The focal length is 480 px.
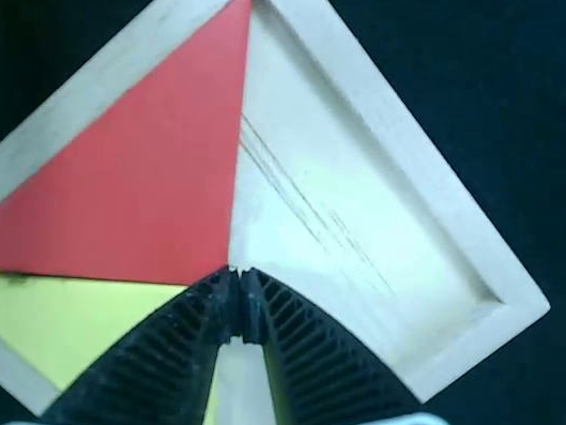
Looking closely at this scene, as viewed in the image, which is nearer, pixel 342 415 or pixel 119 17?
pixel 342 415

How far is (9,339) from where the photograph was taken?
4.66 inches

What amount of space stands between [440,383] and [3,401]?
0.12 meters

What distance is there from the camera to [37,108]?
0.11 m

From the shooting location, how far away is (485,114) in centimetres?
12.6

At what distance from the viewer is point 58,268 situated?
0.376 ft

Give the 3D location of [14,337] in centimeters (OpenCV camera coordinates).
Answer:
(-6.6, 3.1, 11.8)

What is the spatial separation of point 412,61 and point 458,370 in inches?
3.30

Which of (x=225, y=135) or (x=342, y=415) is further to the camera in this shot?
(x=225, y=135)

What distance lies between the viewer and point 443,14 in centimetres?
11.9

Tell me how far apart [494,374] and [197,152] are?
0.10m

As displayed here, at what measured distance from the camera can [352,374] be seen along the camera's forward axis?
3.63 inches

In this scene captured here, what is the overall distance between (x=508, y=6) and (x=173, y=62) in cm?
8.2

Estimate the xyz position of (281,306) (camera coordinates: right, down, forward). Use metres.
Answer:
(0.000, 0.022, 0.114)

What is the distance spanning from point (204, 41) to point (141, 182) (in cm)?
3.5

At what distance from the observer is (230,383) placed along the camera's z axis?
132 millimetres

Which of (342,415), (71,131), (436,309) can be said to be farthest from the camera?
(436,309)

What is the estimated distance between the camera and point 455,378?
0.446 ft

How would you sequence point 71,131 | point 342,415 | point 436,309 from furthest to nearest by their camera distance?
point 436,309 → point 71,131 → point 342,415

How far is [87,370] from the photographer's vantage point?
0.297ft

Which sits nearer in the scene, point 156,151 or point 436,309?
point 156,151

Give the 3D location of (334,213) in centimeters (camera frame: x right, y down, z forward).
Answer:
(1.3, 0.0, 12.5)
